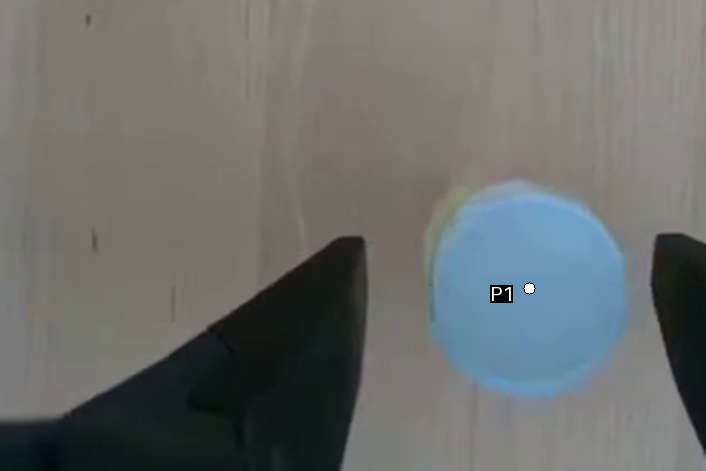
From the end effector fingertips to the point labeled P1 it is 21 mm.
